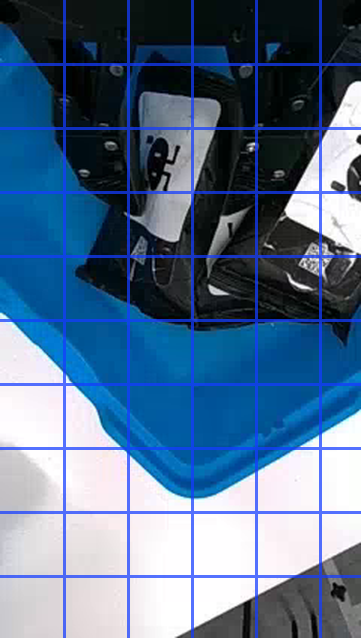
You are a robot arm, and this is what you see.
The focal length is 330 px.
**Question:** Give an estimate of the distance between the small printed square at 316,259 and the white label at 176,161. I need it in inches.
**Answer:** 3.5 inches.

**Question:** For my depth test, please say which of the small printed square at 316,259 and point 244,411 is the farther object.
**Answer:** Point 244,411.

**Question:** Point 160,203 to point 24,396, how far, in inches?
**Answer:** 7.5 inches.

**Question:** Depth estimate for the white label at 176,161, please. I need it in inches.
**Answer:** 6.2 inches.

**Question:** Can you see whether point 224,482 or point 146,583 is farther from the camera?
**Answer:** Point 146,583.

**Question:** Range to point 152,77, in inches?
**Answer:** 6.2 inches.

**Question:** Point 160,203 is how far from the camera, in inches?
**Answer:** 6.6 inches.

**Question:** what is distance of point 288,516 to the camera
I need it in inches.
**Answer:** 11.4 inches.

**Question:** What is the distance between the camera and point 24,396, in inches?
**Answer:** 10.2 inches.

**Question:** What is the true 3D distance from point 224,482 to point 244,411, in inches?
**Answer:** 1.7 inches.

